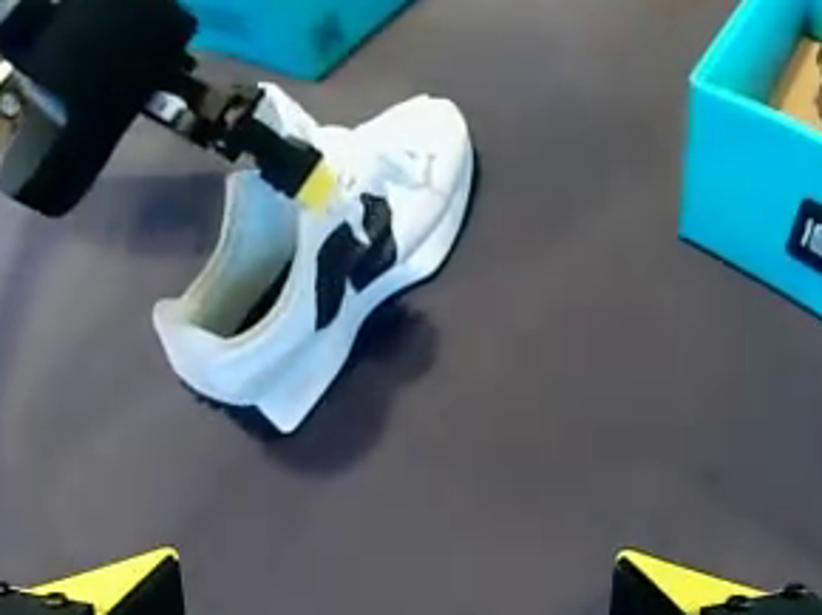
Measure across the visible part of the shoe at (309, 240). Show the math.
Actual size: about 14.2 cm
Endpoints: (223, 195), (404, 291)
Size in pixels = sqrt((404 - 223)^2 + (291 - 195)^2) = 205 px
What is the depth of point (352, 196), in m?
0.380
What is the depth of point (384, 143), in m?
0.390
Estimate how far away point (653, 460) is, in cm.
32.9
